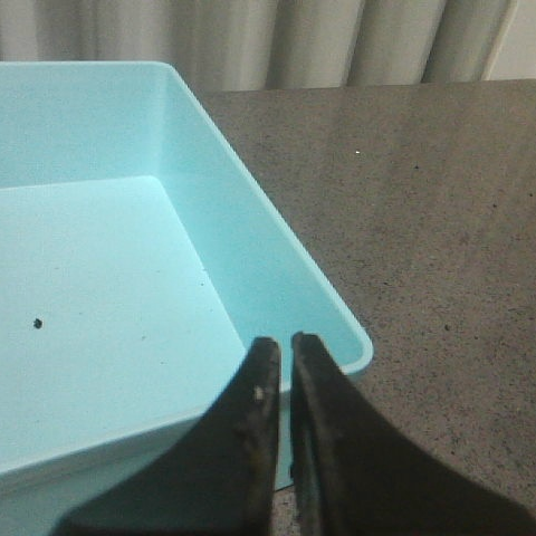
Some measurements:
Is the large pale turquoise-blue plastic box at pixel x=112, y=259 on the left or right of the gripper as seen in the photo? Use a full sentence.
To reach the large pale turquoise-blue plastic box at pixel x=112, y=259, the hand has to go left.

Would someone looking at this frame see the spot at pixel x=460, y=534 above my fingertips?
No.

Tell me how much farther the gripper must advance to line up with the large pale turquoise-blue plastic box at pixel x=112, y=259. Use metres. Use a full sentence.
Moving straight along its axis, the tool tip reaches the level of the large pale turquoise-blue plastic box at pixel x=112, y=259 after 0.258 m.

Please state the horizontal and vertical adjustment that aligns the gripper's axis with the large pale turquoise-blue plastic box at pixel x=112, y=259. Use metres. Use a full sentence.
In the gripper's frame, pointing the fingers straight at the large pale turquoise-blue plastic box at pixel x=112, y=259 calls for a shift of 0.116 m left and 0.071 m down.

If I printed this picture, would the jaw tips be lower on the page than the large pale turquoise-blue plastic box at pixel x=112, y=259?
Yes.

